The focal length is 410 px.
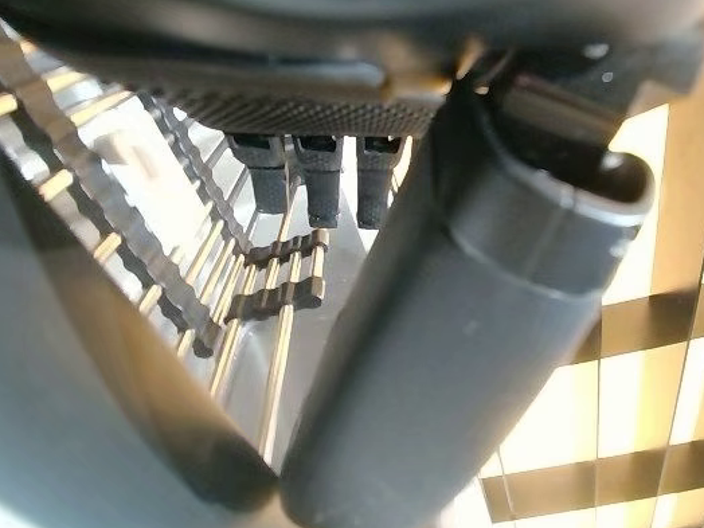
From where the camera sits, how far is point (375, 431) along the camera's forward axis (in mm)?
70

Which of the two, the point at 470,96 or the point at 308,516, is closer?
the point at 470,96

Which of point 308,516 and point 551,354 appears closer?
point 551,354

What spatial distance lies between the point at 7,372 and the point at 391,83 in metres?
0.07

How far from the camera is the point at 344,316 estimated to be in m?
0.07

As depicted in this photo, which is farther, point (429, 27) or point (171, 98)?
point (171, 98)

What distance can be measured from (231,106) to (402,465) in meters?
0.07

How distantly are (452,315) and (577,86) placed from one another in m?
0.03

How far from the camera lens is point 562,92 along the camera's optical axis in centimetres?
5.2

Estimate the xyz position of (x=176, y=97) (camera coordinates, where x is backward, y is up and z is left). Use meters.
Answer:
(-0.068, 0.027, 0.028)

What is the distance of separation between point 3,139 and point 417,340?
0.638ft

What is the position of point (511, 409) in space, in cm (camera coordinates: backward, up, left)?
(-6.4, -2.3, -2.5)

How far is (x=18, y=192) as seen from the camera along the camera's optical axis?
0.222 ft

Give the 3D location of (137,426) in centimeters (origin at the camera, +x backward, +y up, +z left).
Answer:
(-7.4, -2.8, 3.7)

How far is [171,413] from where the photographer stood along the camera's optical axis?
0.08m

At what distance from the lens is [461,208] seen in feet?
0.17

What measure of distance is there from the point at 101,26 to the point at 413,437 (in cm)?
7.2

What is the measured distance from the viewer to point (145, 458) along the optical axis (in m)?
0.07

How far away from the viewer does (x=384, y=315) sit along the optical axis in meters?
0.06

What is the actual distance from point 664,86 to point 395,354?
0.05 meters

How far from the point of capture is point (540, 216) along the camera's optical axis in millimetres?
49
